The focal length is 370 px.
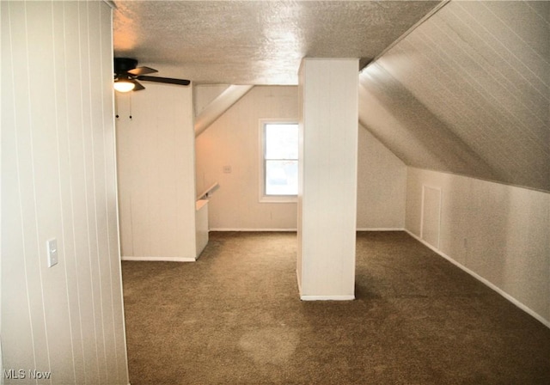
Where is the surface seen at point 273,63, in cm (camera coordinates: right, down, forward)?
(-1, -134, 381)

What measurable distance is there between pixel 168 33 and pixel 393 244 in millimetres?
4560

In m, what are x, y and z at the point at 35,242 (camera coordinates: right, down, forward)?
(-0.92, 0.19, 1.40)

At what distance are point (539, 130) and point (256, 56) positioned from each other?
2371 mm

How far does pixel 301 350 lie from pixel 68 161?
6.76 ft

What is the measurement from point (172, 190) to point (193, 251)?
2.88 feet

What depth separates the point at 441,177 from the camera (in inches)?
202

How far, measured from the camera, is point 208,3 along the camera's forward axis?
2188 mm

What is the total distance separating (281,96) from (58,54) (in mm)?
5268

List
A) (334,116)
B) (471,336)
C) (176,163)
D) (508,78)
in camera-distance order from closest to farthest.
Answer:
(508,78) → (471,336) → (334,116) → (176,163)

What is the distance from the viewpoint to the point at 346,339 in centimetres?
291

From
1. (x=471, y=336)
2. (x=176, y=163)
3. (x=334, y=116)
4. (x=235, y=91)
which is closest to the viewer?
(x=471, y=336)

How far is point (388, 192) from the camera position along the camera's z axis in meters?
6.81

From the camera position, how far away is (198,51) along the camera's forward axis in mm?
3291

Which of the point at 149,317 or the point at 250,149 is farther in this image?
the point at 250,149

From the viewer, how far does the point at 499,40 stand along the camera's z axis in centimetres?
203

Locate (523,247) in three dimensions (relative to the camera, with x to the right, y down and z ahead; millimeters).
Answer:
(2285, 509, 3363)

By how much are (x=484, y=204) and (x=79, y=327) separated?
397cm

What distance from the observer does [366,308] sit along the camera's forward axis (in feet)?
11.4

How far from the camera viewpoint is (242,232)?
674 centimetres

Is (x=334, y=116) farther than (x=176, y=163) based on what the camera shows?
No

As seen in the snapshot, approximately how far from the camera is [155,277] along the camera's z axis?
14.3ft
